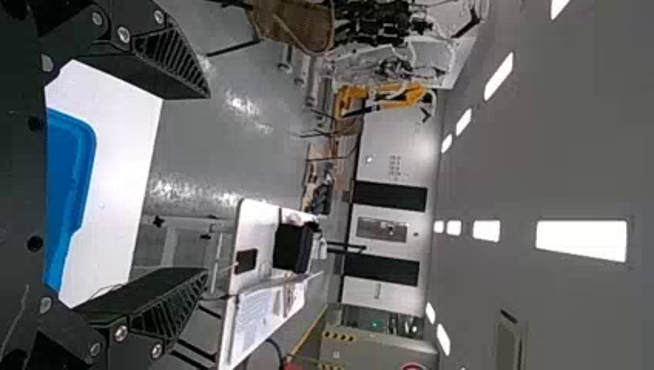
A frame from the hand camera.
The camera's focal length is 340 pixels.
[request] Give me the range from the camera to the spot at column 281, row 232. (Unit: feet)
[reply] 4.9
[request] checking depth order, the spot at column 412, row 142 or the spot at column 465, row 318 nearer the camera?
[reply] spot at column 465, row 318
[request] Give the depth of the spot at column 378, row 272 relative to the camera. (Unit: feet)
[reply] 27.8
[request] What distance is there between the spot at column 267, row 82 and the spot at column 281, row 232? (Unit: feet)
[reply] 6.4
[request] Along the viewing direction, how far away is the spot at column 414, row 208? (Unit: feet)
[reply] 27.3
